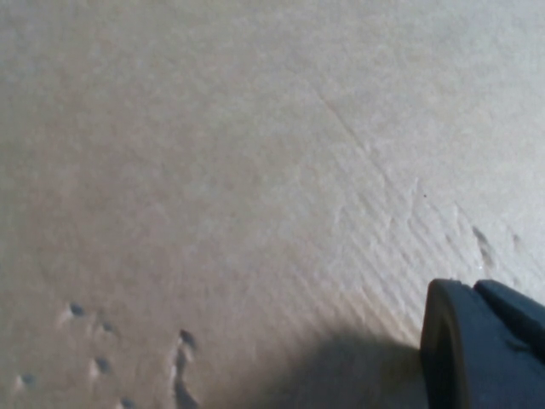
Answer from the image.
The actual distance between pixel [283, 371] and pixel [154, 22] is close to 96 mm.
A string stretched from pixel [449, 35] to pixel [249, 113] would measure 99 mm.
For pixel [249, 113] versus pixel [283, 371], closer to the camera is pixel [283, 371].
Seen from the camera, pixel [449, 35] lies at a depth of 193 mm.
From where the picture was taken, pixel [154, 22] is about 140 mm away.
